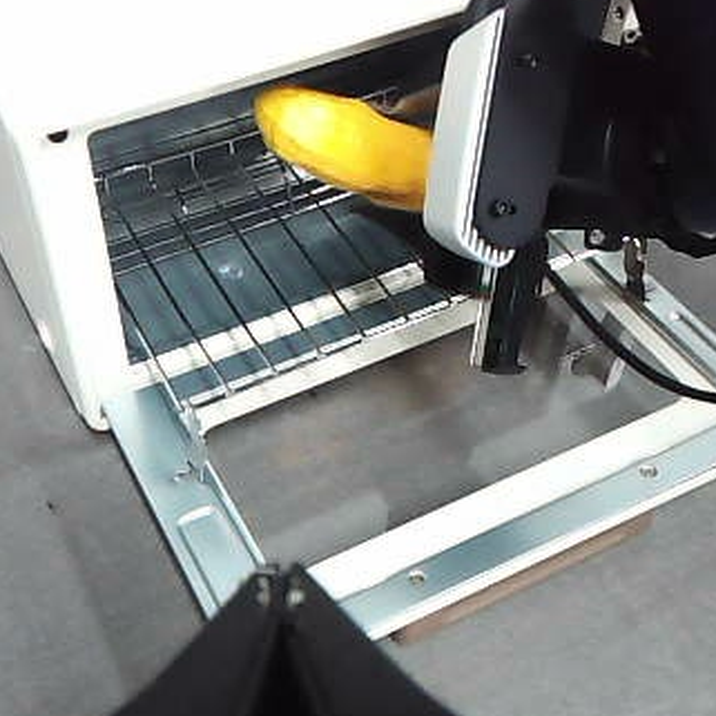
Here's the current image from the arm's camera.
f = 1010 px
**Relative move from jaws to the corn (cm)? A rough figure will do. Answer in a sentence.**
Travel 2cm to the right, 3cm up and 28cm forward.

